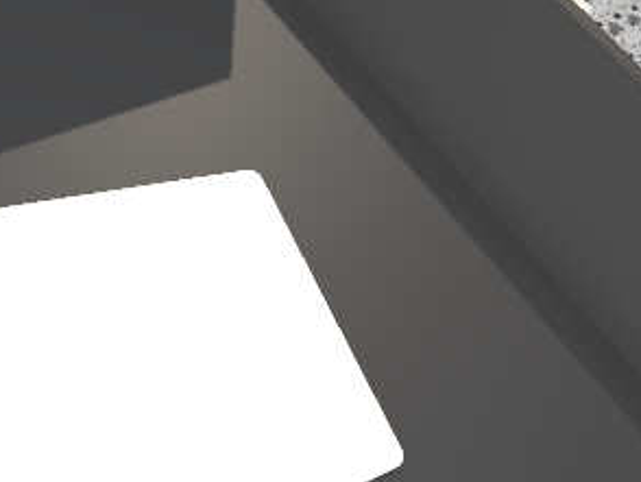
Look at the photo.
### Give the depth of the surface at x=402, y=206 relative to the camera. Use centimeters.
61.0 cm

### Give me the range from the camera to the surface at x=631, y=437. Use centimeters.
57.3 cm

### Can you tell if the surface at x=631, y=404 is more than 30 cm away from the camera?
yes

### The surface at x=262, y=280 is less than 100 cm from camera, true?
yes

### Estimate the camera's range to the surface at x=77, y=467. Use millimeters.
358 mm

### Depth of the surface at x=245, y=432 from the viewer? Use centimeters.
41.7 cm

